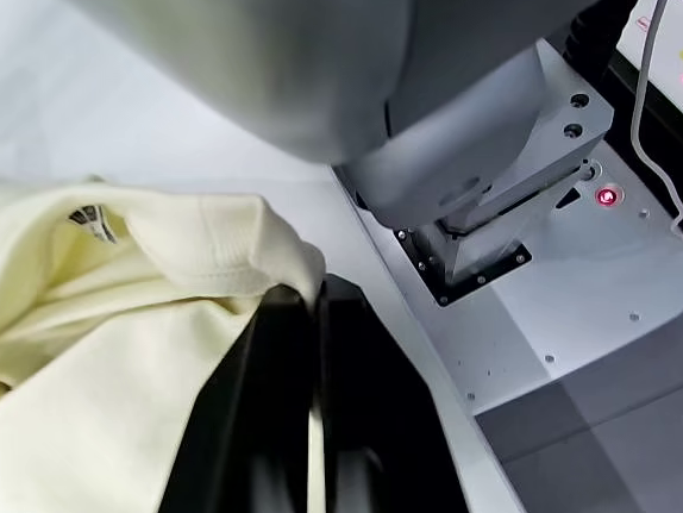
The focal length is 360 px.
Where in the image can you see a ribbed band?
(217, 245)

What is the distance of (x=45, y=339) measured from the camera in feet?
0.427

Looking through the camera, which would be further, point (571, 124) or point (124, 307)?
point (571, 124)

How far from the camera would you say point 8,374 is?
132 millimetres

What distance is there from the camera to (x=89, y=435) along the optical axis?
111 mm

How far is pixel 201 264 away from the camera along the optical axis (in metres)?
0.090

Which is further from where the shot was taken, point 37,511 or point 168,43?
point 37,511

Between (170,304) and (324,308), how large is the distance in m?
0.063

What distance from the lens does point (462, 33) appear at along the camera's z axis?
69mm

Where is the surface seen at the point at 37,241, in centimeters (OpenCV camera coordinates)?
(-10.3, -0.5, 12.3)

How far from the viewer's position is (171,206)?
3.42 inches

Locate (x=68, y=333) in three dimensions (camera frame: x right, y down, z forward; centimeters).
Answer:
(-9.7, 2.8, 12.6)

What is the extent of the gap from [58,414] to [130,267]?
0.055 meters

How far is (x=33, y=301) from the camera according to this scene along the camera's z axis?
0.439 feet

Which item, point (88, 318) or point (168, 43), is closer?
point (168, 43)

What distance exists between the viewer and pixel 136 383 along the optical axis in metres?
0.110

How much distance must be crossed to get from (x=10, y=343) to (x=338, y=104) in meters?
0.154
